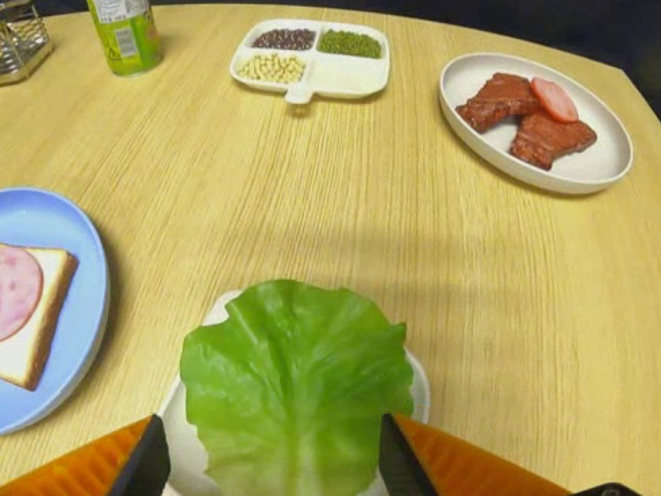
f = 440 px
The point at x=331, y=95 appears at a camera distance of 0.389m.
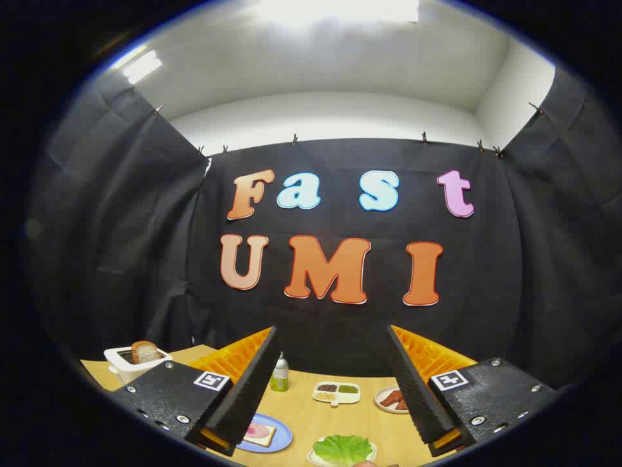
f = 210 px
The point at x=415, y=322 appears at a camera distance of 0.745m.
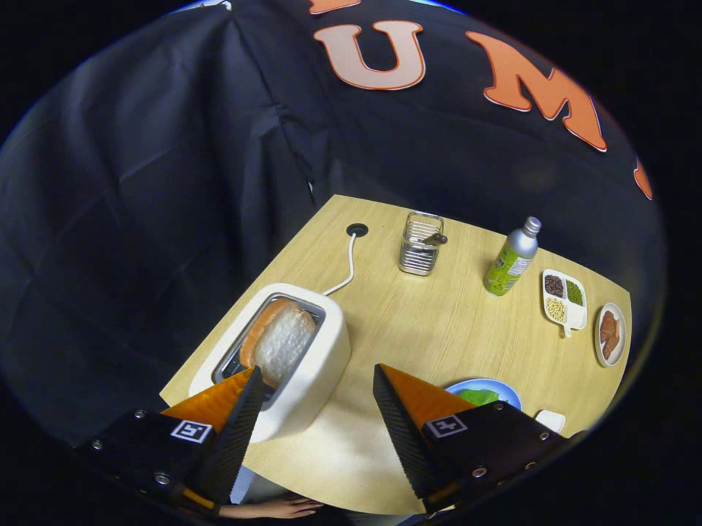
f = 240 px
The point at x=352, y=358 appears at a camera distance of 0.381m.
